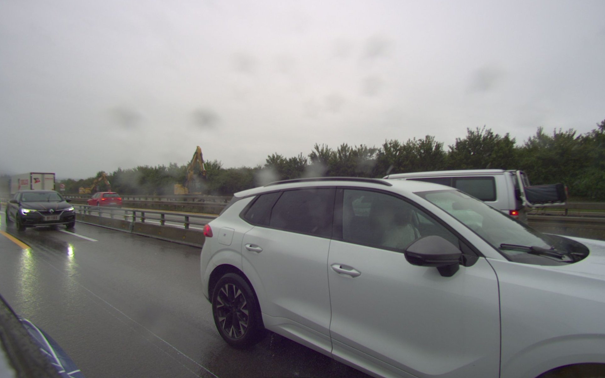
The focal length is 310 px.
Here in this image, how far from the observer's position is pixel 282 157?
179 ft

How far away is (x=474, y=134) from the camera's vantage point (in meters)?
35.6

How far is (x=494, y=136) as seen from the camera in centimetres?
3361

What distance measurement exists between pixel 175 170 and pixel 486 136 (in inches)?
2597

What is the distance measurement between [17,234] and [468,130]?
127ft

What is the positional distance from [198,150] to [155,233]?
3858cm

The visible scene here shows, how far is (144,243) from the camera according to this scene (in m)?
10.8

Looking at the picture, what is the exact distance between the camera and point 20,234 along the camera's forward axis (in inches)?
470

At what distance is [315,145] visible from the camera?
162 ft

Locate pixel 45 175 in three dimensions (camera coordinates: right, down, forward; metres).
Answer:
(-33.43, -1.67, 40.44)

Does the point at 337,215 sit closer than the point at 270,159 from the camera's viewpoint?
Yes

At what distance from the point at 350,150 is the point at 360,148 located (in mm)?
1679

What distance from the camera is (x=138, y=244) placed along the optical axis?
1089 centimetres

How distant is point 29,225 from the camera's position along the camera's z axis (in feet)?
40.2

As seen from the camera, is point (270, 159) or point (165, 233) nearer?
point (165, 233)

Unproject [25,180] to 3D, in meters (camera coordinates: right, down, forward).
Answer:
(-37.54, -1.06, 42.07)

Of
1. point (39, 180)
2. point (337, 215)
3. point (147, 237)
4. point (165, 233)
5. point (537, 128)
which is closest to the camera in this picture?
point (337, 215)

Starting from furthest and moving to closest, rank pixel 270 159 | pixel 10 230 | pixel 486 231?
pixel 270 159
pixel 10 230
pixel 486 231

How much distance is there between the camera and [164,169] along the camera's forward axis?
3040 inches

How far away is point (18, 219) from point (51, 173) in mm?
36273

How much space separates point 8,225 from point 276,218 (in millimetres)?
15172

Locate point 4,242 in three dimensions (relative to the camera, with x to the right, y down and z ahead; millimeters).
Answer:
(-9052, 1583, 9441)
